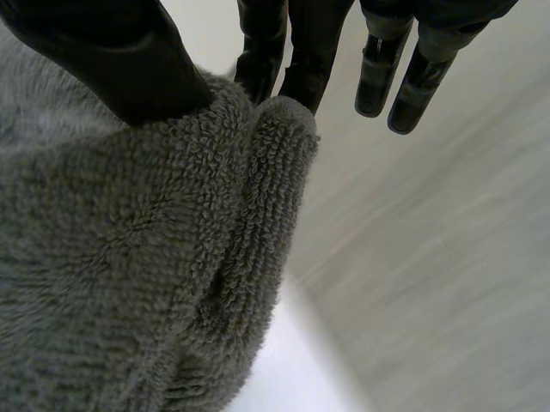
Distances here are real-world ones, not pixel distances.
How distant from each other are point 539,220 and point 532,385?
8.46 inches

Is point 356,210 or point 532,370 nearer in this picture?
point 532,370

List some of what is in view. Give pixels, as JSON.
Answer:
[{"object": "towel", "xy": [130, 275]}]

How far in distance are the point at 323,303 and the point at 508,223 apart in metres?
0.319

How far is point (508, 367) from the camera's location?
0.445 m

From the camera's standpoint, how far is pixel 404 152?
59.2 cm

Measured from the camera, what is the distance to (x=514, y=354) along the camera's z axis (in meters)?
0.444

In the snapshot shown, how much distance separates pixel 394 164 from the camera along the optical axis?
59.8cm

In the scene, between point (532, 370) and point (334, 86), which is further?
point (334, 86)

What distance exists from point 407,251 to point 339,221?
0.135 meters

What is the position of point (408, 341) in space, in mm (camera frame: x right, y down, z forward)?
(212, 214, 521)

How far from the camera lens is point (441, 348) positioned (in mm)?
494

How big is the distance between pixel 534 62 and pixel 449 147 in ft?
0.542

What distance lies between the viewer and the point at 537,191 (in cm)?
46.8

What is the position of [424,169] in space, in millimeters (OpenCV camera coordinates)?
(256, -57, 565)

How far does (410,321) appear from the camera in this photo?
527 millimetres

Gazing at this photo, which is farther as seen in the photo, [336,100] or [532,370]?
[336,100]

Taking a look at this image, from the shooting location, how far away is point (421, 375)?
50.1 centimetres
